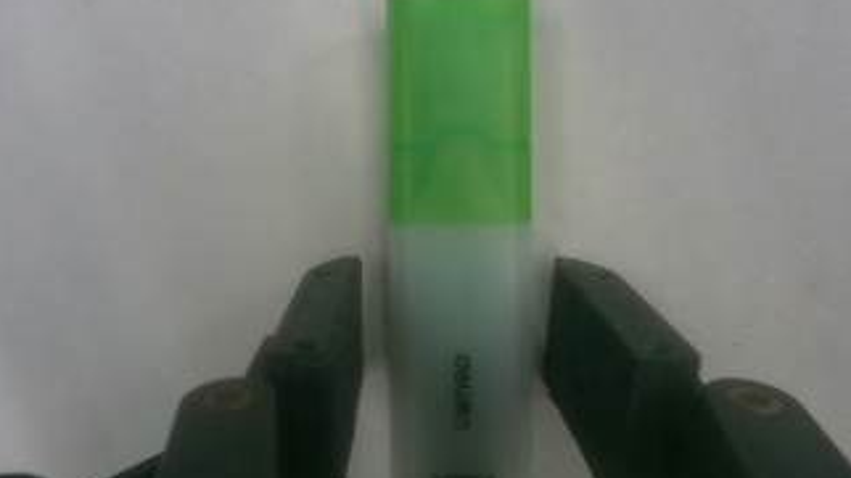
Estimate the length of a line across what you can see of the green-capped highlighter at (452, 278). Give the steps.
Physical size ≈ 2.3 cm
Edge pixels: (389, 278), (529, 278)
Apparent size = 529 - 389 = 140 px
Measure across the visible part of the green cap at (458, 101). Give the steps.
Physical size ≈ 2.3 cm
Edge pixels: (389, 101), (527, 101)
Apparent size = 527 - 389 = 138 px
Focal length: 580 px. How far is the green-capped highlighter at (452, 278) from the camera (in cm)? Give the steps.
Distance = focal length · physical size / apparent size = 580 · 2.3 / 140 = 9.5 cm
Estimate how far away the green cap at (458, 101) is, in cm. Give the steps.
Distance = focal length · physical size / apparent size = 580 · 2.3 / 138 = 9.7 cm
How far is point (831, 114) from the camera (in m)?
0.107
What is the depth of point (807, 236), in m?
0.108
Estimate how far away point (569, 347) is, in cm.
8.4
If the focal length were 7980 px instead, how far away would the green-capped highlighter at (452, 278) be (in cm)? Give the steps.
Distance = focal length · physical size / apparent size = 7980 · 2.3 / 140 = 131.1 cm
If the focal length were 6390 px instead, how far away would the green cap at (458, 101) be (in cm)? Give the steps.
Distance = focal length · physical size / apparent size = 6390 · 2.3 / 138 = 106.5 cm
